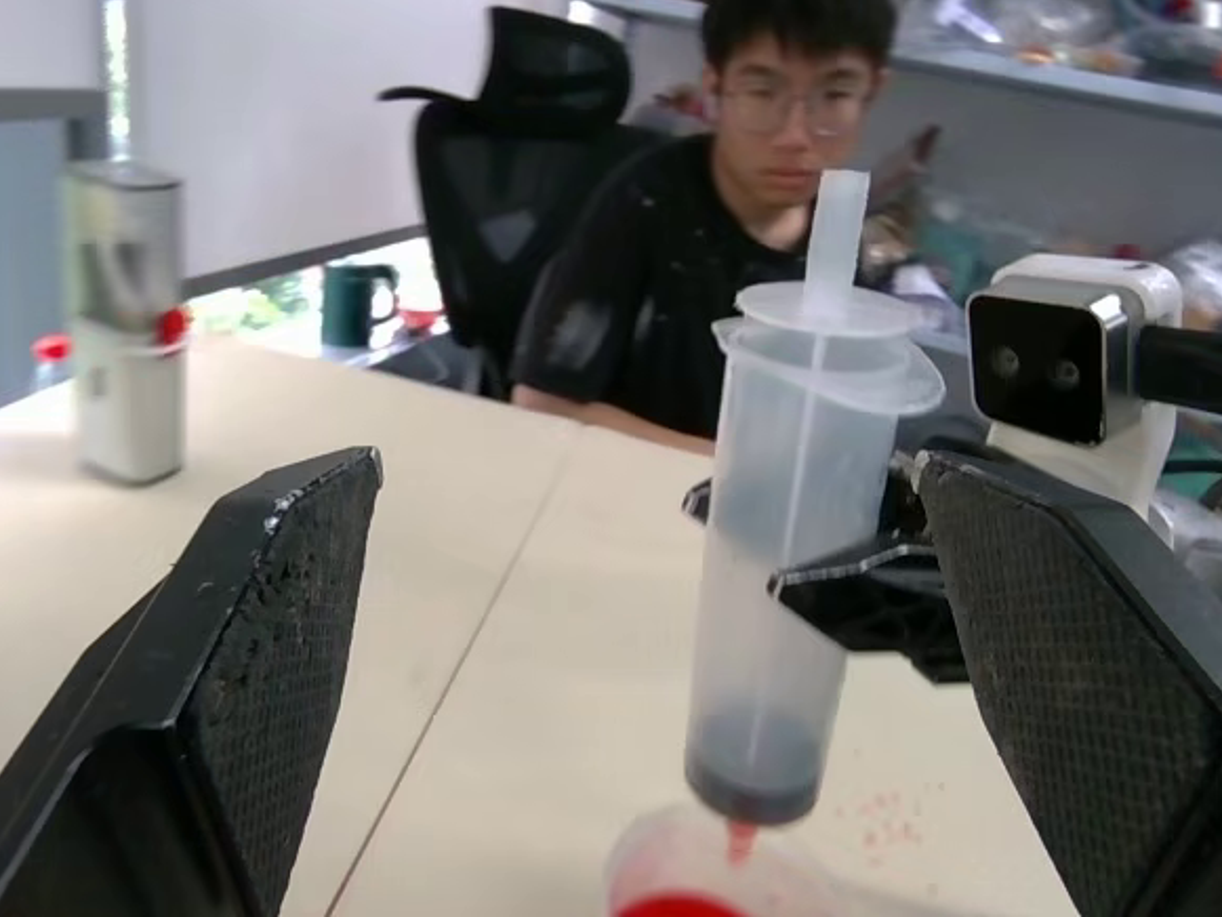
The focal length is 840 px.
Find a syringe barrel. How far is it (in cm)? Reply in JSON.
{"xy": [800, 518], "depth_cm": 19.6}
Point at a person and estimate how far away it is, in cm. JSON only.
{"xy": [737, 221], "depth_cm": 88.0}
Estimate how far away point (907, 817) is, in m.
0.395
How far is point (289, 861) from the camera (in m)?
0.071
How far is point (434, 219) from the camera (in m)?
1.107
